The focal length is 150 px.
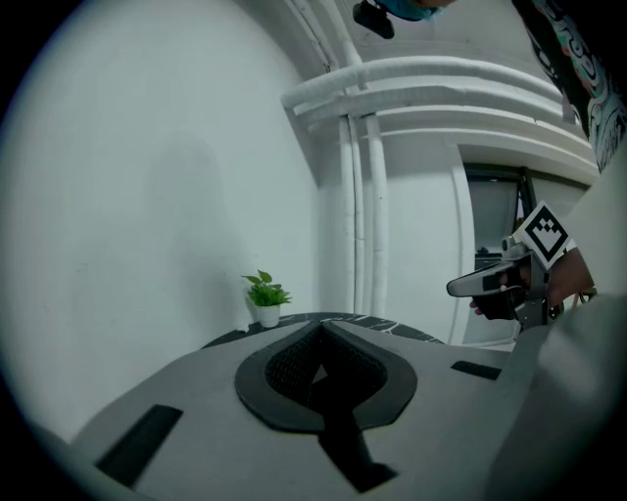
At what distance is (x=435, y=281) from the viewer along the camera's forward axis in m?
0.837

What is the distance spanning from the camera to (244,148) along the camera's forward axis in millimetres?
540

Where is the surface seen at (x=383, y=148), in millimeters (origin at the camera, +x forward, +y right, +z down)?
(957, 514, -783)

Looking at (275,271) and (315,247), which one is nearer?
(275,271)

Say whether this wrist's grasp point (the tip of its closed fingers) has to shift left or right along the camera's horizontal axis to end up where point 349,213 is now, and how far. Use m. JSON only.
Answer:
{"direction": "right", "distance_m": 0.187}

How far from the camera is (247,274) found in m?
0.580

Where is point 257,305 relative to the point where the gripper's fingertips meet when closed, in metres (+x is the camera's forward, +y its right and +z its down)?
(0.420, -0.238, 0.165)

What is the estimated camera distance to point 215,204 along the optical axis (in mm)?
452

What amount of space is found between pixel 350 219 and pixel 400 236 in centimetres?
38.8

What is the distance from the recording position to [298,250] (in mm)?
924

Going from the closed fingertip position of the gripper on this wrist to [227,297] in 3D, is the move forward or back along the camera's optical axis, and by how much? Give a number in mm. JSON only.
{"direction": "forward", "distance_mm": 381}

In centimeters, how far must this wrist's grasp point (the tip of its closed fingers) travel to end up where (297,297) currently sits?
84.4

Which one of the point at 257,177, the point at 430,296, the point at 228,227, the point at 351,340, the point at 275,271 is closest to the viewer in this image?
the point at 351,340

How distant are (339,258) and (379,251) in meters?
0.337

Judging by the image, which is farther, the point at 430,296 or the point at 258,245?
the point at 430,296

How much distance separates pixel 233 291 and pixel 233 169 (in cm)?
48.3

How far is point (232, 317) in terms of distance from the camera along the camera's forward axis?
0.499m

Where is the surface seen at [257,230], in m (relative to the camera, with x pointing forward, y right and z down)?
(0.632, -0.266, -0.085)

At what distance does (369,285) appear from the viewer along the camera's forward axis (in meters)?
0.843

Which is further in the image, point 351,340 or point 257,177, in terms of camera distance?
point 257,177

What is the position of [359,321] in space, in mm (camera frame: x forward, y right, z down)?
(596, 184, 315)

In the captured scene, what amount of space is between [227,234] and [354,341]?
0.565 metres

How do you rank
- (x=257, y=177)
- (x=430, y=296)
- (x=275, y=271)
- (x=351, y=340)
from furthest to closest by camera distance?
1. (x=430, y=296)
2. (x=275, y=271)
3. (x=257, y=177)
4. (x=351, y=340)

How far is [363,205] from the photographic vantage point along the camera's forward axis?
875 mm

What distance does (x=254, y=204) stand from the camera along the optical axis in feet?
2.014

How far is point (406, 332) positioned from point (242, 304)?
65.3 cm

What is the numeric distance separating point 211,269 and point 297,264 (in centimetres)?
52.7
